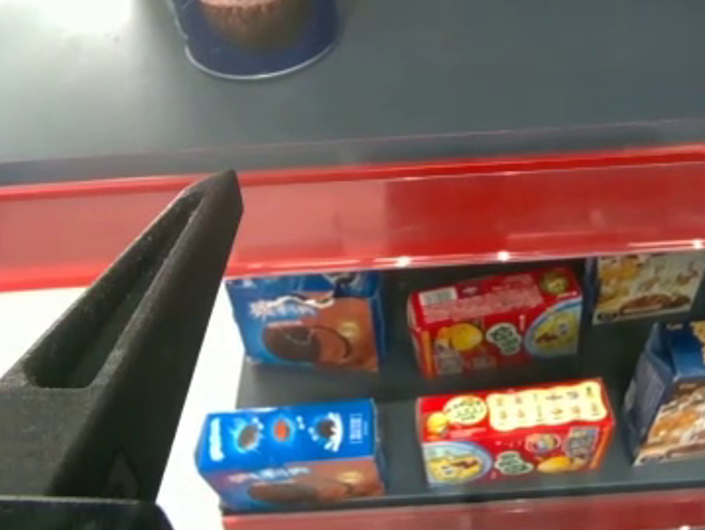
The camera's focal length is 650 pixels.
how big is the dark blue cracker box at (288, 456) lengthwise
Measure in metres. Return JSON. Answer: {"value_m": 0.133}
